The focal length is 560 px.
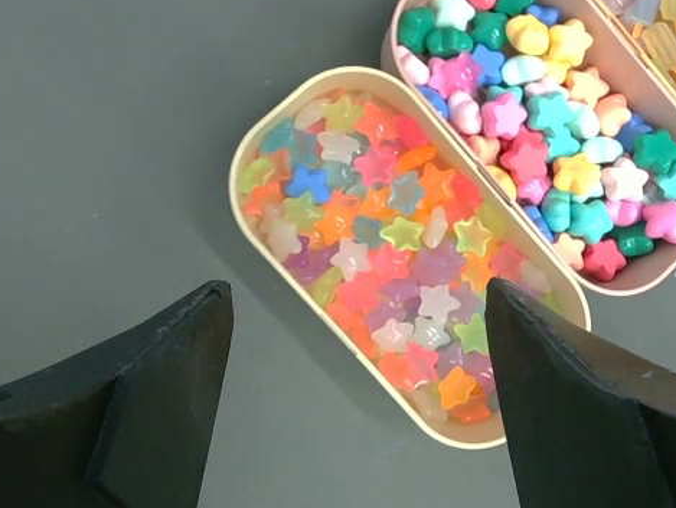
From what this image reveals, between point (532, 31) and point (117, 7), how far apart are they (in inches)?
8.42

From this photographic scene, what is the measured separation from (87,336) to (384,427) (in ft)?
0.525

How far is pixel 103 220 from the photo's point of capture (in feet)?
0.944

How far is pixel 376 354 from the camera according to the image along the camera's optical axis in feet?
0.916

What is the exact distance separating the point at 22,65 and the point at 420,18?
0.665 feet

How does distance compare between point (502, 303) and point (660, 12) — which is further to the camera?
point (660, 12)

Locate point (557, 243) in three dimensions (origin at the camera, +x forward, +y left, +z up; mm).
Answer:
(293, -115, 6)

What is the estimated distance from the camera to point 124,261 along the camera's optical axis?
0.289 m

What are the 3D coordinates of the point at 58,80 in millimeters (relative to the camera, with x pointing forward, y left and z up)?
(284, 142, 88)

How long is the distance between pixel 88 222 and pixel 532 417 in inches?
9.69

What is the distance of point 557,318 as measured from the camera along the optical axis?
11.4 centimetres

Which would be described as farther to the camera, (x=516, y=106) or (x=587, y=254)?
(x=587, y=254)

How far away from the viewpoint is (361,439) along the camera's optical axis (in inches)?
11.95

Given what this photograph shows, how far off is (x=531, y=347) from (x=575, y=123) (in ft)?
0.712

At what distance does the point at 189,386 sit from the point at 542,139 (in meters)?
0.236

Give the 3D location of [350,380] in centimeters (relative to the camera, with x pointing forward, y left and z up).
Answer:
(30.2, -0.7, -6.6)

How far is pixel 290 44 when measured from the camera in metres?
0.295

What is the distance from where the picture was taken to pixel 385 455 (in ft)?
1.001

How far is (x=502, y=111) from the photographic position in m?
0.275

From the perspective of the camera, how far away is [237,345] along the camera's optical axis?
29.6 centimetres

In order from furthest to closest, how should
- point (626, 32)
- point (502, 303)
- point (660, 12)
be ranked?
point (660, 12)
point (626, 32)
point (502, 303)

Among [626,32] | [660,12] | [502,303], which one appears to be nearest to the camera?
[502,303]

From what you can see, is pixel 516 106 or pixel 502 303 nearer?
pixel 502 303
